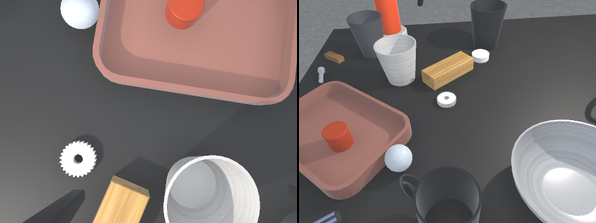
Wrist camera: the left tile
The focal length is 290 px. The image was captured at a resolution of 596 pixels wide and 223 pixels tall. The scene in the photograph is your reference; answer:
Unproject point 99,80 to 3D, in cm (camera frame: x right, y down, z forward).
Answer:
(-5.8, -3.8, 34.4)

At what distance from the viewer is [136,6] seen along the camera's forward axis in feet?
1.13

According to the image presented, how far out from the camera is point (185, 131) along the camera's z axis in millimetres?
350

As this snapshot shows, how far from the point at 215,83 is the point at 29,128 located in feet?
0.75

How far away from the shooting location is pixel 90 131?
1.125 ft

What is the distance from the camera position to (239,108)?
354mm

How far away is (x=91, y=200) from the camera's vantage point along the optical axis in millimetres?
342

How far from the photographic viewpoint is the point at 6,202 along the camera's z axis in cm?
33.6

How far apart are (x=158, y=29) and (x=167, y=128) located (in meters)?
0.12

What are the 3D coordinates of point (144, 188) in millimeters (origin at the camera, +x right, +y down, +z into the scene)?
(-4, 90, 343)

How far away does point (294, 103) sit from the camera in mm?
359

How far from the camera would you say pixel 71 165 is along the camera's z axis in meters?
0.33

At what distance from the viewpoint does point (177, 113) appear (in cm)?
35.0

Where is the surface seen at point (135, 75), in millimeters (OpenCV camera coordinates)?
(-16, -44, 344)
